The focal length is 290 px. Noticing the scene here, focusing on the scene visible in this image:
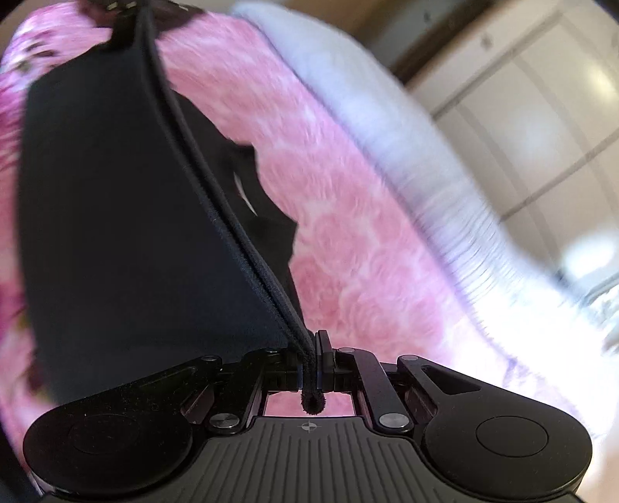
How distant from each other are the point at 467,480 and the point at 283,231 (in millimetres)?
392

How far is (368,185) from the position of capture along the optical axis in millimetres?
622

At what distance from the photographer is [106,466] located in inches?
1.35

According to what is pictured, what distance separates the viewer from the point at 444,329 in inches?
20.64

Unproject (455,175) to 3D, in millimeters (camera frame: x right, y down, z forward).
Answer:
(408, -271, 726)

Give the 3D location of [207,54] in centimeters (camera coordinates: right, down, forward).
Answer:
(-26.6, -54.1, 54.1)

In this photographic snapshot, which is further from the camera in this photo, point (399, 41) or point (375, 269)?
point (399, 41)

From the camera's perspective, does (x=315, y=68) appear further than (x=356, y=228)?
Yes

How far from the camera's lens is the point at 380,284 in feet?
1.572

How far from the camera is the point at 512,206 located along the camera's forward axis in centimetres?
134.7

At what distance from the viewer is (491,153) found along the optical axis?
52.78 inches

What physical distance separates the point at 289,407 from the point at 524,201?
1.681 m

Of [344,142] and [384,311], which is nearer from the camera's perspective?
[384,311]

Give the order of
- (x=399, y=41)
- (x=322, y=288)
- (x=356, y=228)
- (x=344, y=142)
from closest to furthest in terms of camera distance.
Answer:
(x=322, y=288) → (x=356, y=228) → (x=344, y=142) → (x=399, y=41)

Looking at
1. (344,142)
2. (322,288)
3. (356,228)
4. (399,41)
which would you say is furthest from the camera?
(399,41)

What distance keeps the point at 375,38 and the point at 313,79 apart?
1.872m

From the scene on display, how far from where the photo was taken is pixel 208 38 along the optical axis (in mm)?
586

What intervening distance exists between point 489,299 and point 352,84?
666 millimetres

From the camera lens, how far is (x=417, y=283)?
0.542 meters

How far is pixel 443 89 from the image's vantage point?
54.52 inches

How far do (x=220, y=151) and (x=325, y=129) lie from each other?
13.11 inches

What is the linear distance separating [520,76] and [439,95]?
0.557 meters

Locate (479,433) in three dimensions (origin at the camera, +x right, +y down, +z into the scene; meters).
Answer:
(0.036, 0.036, 0.048)
